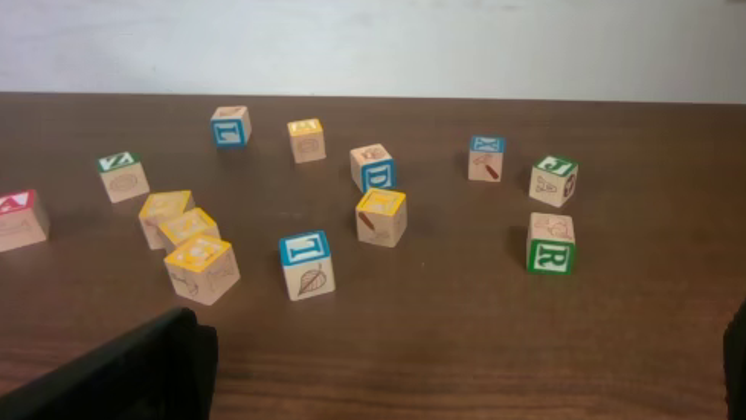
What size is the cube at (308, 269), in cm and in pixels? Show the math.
True size ≈ 4.1 cm
Opposite edges: (300, 234), (314, 295)
Apparent size = √((314 - 300)² + (295 - 234)²) = 63 px
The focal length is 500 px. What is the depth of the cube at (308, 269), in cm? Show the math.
Distance from the camera = focal length · true size / apparent size = 500 · 4.1 / 63 = 32.5 cm
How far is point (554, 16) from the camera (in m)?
0.581
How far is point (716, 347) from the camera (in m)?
0.300
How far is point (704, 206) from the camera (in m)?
0.431
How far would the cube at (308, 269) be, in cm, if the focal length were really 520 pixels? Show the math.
Distance from the camera = focal length · true size / apparent size = 520 · 4.1 / 63 = 33.8 cm
